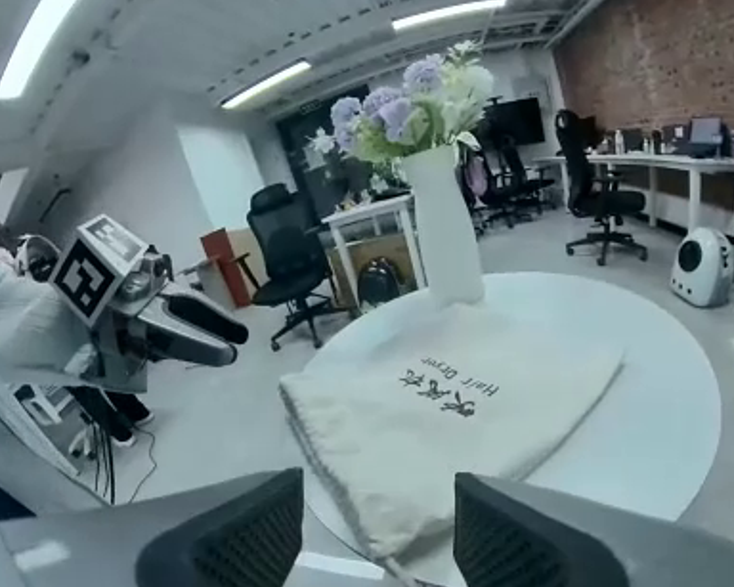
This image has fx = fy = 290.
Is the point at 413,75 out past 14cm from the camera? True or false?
true
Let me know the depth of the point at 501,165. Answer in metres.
4.181m
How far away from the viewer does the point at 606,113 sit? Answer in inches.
104.1in
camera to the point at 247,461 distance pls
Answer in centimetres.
108.1cm
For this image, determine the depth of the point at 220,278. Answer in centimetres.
336.0cm
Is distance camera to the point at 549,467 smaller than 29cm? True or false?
true
